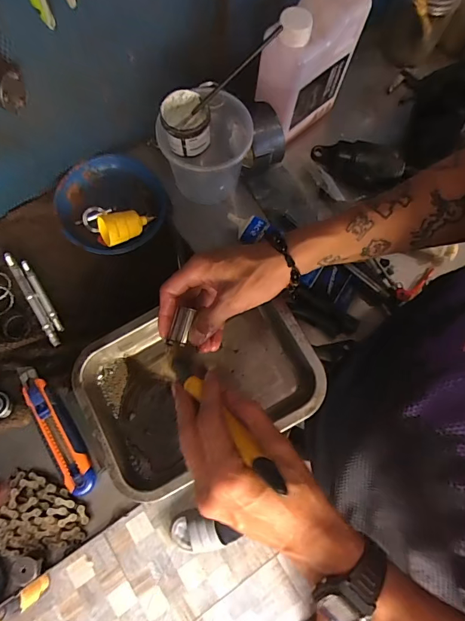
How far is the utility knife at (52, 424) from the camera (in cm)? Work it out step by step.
Edges: (28, 367), (88, 494)
Physical size across the line of sight ~ 15.9 cm
Size in pixels = sqrt((88 - 28)**2 + (494 - 367)**2) = 140 px
Focal length ~ 400 px
Depth = focal length * physical size / size in pixels = 400 * 15.9 / 140 = 45.4 cm
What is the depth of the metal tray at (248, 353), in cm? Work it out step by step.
Edges: (96, 439), (299, 325)
Physical size across the line of sight ~ 26.2 cm
Size in pixels = sqrt((299 - 96)**2 + (439 - 325)**2) = 233 px
Depth = focal length * physical size / size in pixels = 400 * 26.2 / 233 = 45.0 cm
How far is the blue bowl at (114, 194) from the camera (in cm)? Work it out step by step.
Edges: (54, 204), (170, 204)
Physical size across the line of sight ~ 15.5 cm
Size in pixels = 170 - 54 = 116 px
Depth = focal length * physical size / size in pixels = 400 * 15.5 / 116 = 53.4 cm
